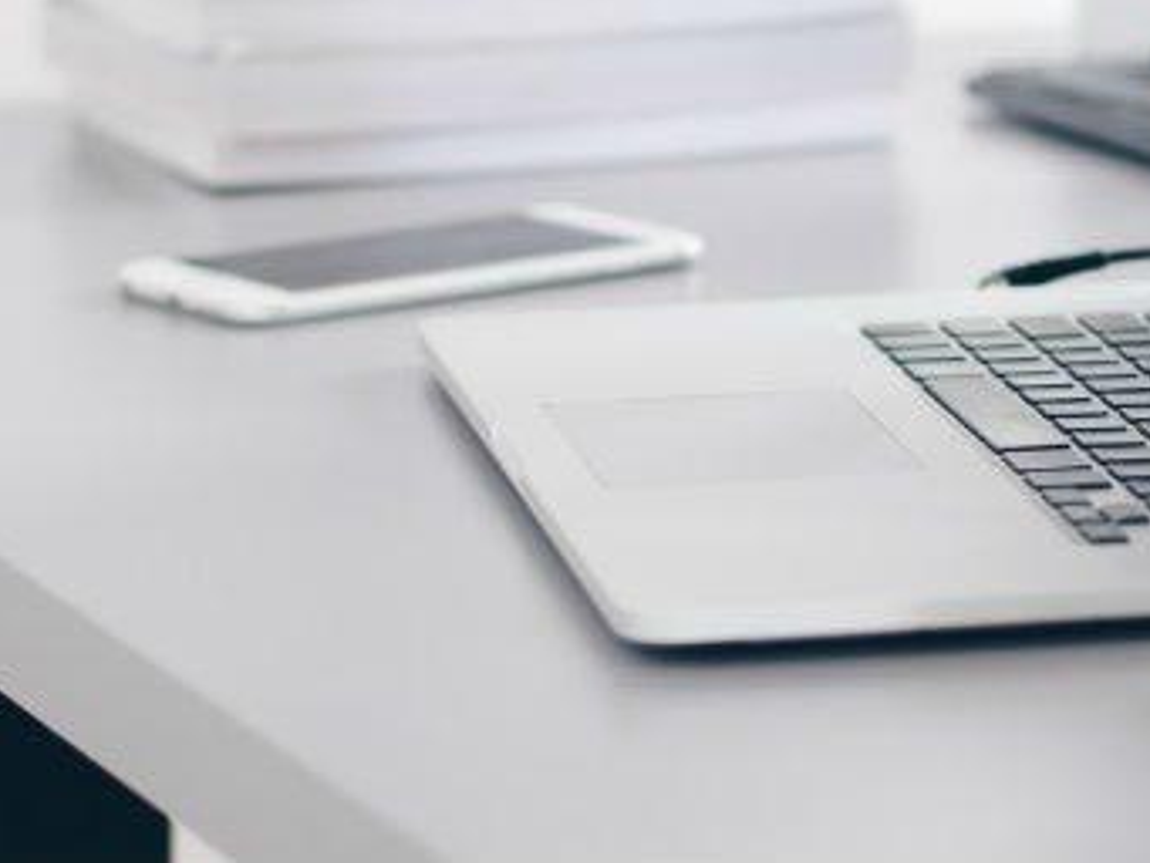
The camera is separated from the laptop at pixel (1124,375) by 1.19 metres.
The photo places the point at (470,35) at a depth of 1.51 metres.
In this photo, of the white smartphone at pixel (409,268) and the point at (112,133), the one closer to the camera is the white smartphone at pixel (409,268).
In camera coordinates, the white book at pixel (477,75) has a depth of 1.51 metres.
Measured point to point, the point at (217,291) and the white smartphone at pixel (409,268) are 0.05 metres apart.
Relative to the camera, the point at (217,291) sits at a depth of 1.31 metres.
